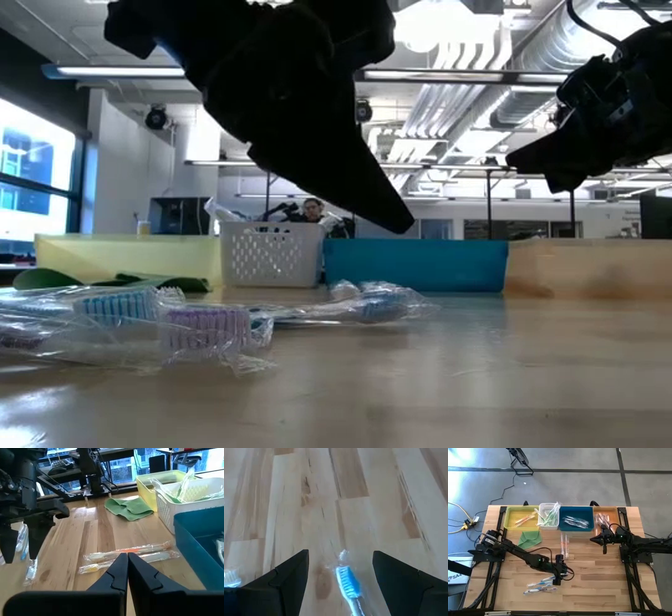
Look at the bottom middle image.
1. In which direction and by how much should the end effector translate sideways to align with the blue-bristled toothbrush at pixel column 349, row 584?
right: 0.010 metres
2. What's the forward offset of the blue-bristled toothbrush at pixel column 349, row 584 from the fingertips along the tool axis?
0.018 metres
